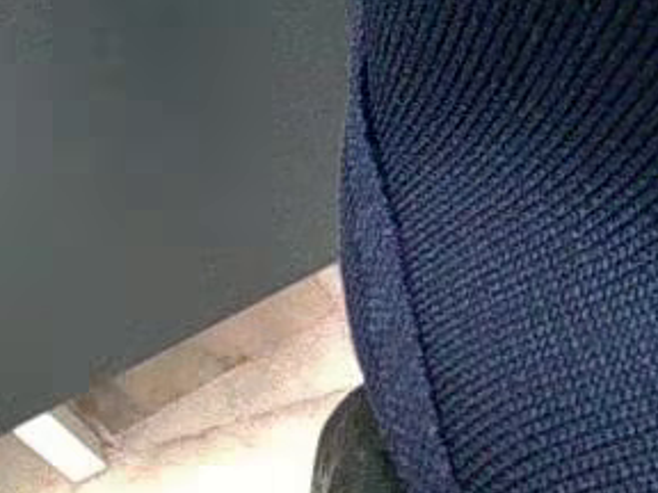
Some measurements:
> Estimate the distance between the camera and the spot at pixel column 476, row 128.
6.9 cm
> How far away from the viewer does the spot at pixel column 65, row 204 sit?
59.0 cm
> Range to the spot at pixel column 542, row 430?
5.9 cm
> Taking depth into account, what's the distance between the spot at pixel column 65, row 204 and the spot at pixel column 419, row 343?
55.0 cm
